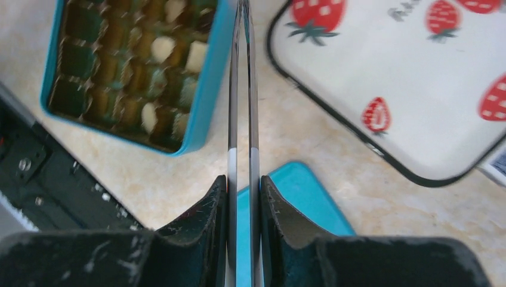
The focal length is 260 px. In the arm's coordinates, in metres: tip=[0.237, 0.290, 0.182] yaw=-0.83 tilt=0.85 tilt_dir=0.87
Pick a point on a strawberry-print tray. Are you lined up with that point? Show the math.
Strawberry-print tray: at (395, 62)
Spot straight below the gripper: (268, 158)
Offset right in the image ≈ 0.141 m
Offset up in the image ≈ 0.108 m
Image right, in the arm's axes = (cos(yaw), sin(yaw)) = (cos(-0.83), sin(-0.83)) = (0.675, -0.738)
Image up, in the arm's axes = (-sin(yaw), cos(yaw)) = (0.738, 0.675)
Move = offset right × image right + offset up × image up = 0.141 × (0.675, -0.738) + 0.108 × (0.738, 0.675) = (0.175, -0.031) m
New position = tip + move = (0.237, 0.290) + (0.175, -0.031) = (0.412, 0.259) m
Distance to move = √(0.175² + (-0.031)²) = 0.178 m
Lined up (within 0.02 m)? 0.178 ≥ 0.02, so no
